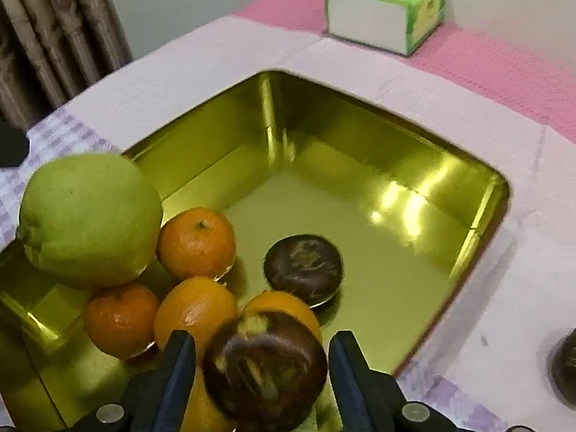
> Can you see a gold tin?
Yes.
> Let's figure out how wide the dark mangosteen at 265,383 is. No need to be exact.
Roughly 35 millimetres.
